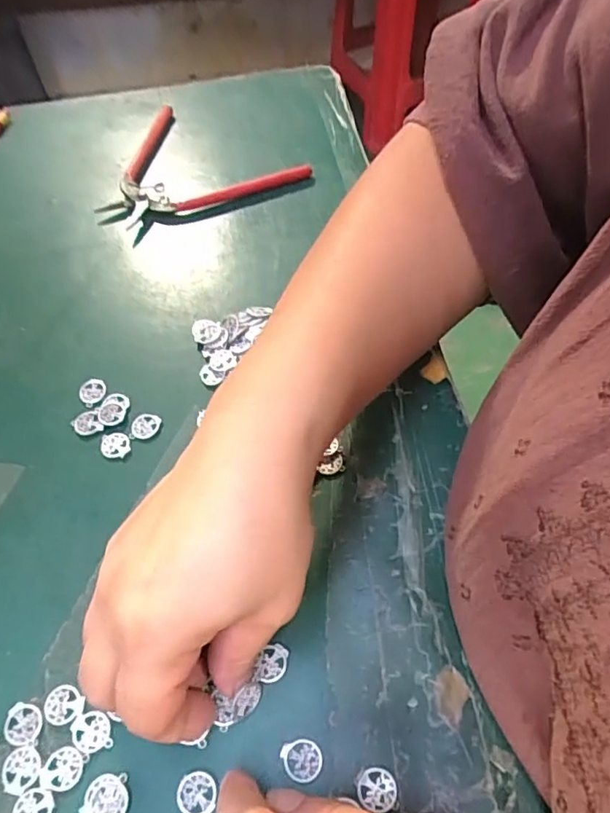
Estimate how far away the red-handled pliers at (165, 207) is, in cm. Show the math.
Opposite edges: (120, 180), (313, 178)
Physical size across the line of sight ≈ 14.7 cm
Size in pixels = √((313 - 120)² + (180 - 178)²) = 193 px
Focal length ≈ 550 px
Distance from the camera = focal length × physical size / size in pixels = 550 × 14.7 / 193 = 41.9 cm
